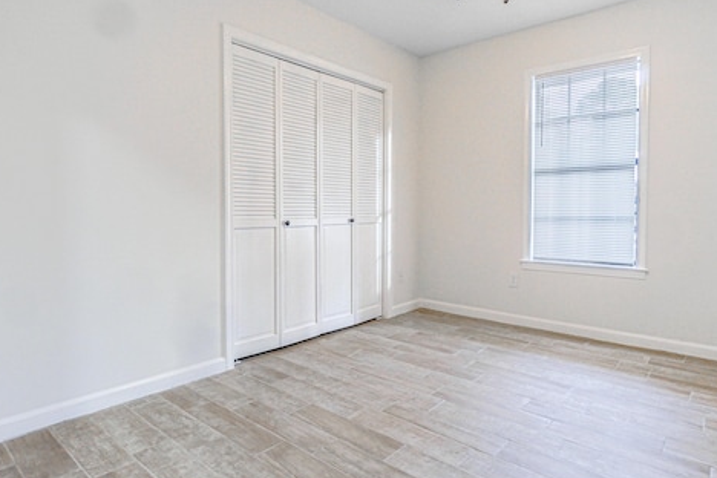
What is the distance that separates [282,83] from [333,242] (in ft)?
4.62

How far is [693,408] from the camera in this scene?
2.36 m

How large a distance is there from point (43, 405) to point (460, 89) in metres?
4.08

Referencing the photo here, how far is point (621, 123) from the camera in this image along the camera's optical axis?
11.0ft

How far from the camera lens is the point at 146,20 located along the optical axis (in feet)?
8.12

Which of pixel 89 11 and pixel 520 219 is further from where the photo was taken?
pixel 520 219

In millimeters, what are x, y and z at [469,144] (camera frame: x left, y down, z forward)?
(-1129, -963, 4222)

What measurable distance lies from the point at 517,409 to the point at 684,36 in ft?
9.69

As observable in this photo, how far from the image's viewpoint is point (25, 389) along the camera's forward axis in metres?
2.18

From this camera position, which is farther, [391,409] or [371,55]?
[371,55]

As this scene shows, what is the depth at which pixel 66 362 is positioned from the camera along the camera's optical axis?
230 centimetres

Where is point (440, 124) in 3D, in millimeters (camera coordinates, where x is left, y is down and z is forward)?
(-878, -1225, 4434)

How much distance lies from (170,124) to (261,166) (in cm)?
72

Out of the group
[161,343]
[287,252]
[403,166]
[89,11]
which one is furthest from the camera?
[403,166]

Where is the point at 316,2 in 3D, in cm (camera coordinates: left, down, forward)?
(33, -190, 330)

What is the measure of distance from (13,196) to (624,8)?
14.1 ft

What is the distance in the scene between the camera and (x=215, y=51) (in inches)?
110

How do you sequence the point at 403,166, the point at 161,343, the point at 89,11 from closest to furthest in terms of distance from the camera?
the point at 89,11, the point at 161,343, the point at 403,166

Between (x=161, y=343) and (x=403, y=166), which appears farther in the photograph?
(x=403, y=166)

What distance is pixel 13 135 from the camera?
2.06m

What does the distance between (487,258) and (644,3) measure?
246 cm

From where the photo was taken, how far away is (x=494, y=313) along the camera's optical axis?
4.15m

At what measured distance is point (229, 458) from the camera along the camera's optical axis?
1970 mm
